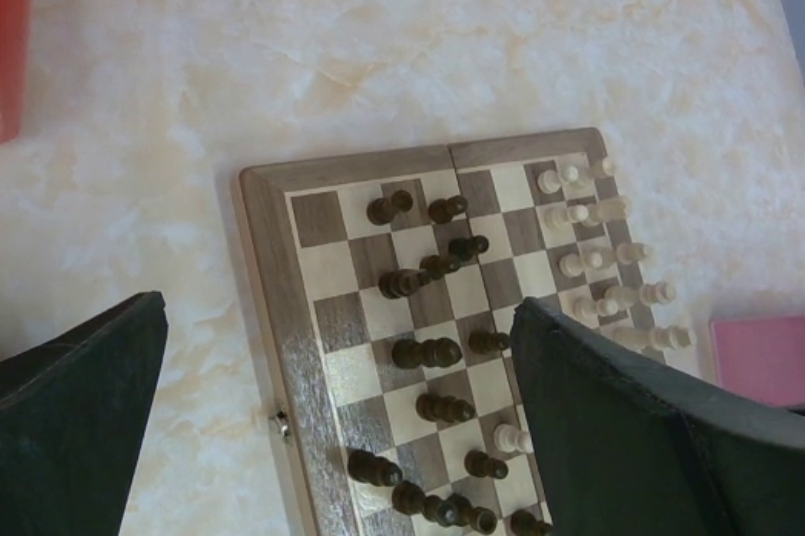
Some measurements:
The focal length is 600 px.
Sideways adjustment for the dark pawn at [381, 211] in centimeters? Answer in JSON. Use signs: + is left. -> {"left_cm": -2.8}
From this vantage point, how far off is the board at [317, 258] in centimeters? Answer in JSON. -> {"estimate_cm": 34.9}
left or right of the gripper, the board at [317, 258]? Answer in JSON. -> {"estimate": "left"}
Advance the TCP 30cm along its approach direction: would it remain short of the dark pawn at [381, 211]? Answer in JSON. -> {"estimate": false}
